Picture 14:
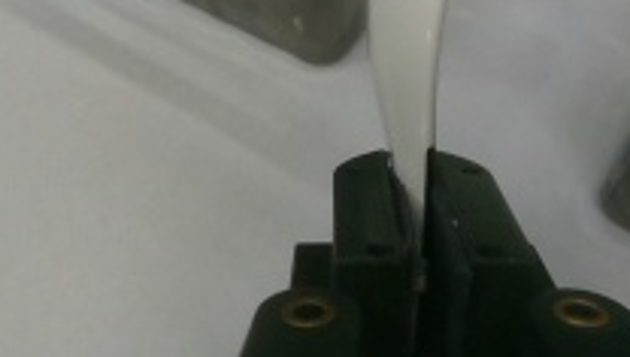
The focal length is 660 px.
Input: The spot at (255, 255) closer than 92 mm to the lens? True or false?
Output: false
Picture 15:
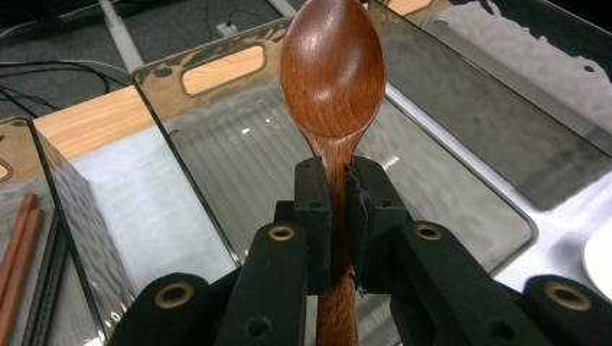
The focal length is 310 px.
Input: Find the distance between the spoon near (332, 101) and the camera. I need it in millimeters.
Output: ~111 mm
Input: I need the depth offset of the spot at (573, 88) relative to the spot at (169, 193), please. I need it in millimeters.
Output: ~68 mm
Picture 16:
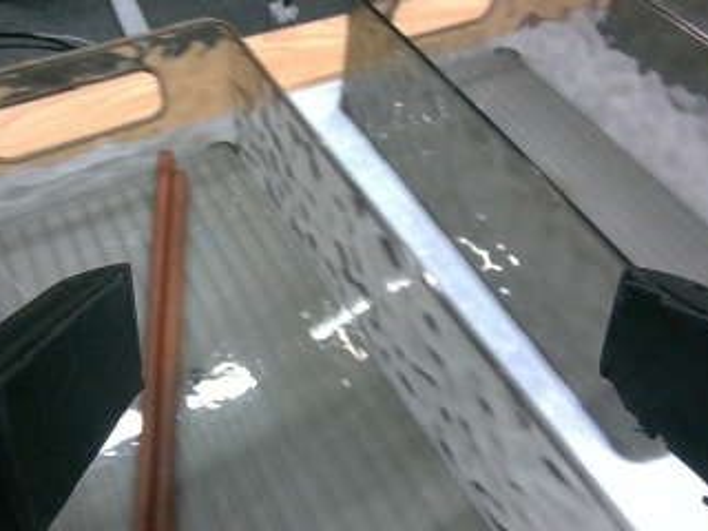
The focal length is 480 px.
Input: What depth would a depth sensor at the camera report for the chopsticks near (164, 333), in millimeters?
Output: ~205 mm
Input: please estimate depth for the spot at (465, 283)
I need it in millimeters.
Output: ~250 mm
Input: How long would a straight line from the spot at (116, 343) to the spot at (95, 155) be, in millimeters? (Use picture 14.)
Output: ~60 mm
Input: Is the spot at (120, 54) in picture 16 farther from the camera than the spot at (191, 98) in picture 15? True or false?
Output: false
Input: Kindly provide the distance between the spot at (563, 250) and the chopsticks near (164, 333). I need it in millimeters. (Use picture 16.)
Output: ~169 mm
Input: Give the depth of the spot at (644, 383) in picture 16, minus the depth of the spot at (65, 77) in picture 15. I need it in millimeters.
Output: -1162 mm
